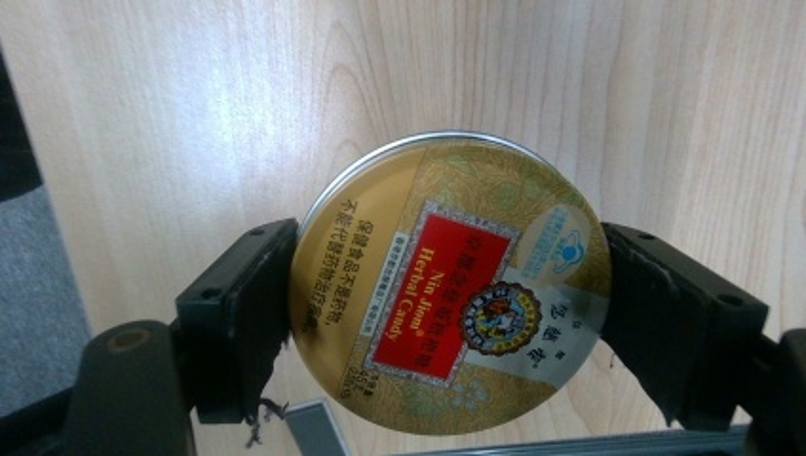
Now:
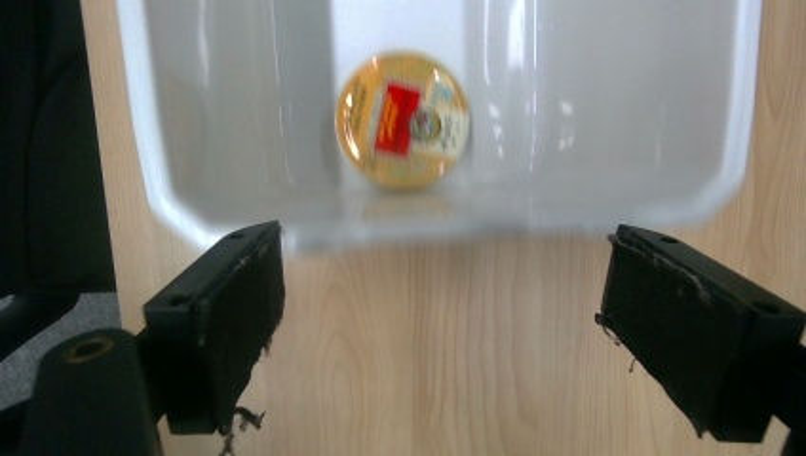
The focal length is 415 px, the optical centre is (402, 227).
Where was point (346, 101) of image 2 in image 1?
moved
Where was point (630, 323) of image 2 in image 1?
on the gripper
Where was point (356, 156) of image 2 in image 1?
moved
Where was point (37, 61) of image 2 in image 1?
out of view
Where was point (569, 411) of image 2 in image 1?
hidden
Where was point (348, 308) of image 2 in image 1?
[363, 106]
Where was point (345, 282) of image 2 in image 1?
[356, 62]
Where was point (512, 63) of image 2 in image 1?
out of view
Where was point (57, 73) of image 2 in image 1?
out of view
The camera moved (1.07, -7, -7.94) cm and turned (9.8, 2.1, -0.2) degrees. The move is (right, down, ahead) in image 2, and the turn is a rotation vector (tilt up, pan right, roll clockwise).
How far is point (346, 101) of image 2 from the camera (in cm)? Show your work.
In image 1: it moved, so can't triangulate
Depth by eye ~ 21.0 cm
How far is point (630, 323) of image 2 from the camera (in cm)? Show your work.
In image 1: it moves with the camera, so can't triangulate
Depth by eye ~ 8.9 cm
